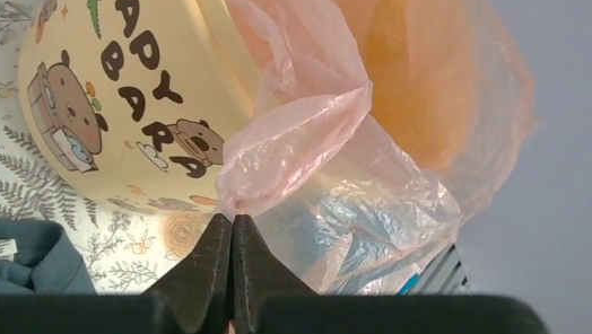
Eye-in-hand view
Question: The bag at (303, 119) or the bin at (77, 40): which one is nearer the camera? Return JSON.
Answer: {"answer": "bag"}

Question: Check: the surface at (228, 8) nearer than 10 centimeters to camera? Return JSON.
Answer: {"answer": false}

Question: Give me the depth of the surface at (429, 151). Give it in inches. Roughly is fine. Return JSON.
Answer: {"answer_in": 9}

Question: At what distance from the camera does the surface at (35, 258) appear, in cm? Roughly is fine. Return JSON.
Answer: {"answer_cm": 32}

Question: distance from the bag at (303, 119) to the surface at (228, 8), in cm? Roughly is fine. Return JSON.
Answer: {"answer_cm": 6}

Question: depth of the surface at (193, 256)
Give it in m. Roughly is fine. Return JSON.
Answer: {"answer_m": 0.10}

